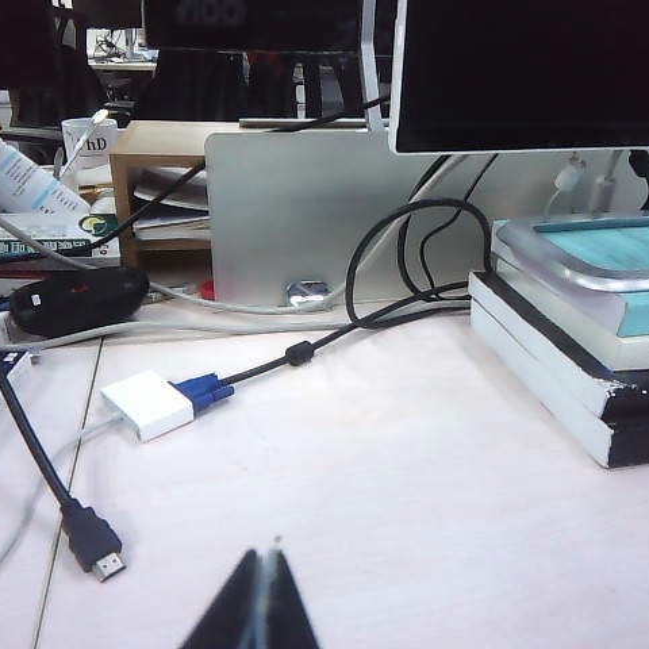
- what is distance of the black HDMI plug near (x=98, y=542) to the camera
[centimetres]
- 30.9 centimetres
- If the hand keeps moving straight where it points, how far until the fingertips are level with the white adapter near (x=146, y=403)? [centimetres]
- 27.5 centimetres
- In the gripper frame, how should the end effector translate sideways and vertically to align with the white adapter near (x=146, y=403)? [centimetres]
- 11.4 centimetres left; 17.0 centimetres down
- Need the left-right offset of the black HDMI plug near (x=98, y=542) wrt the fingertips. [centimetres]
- 10.5 centimetres left
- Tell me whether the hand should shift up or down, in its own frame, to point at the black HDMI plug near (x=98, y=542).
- down
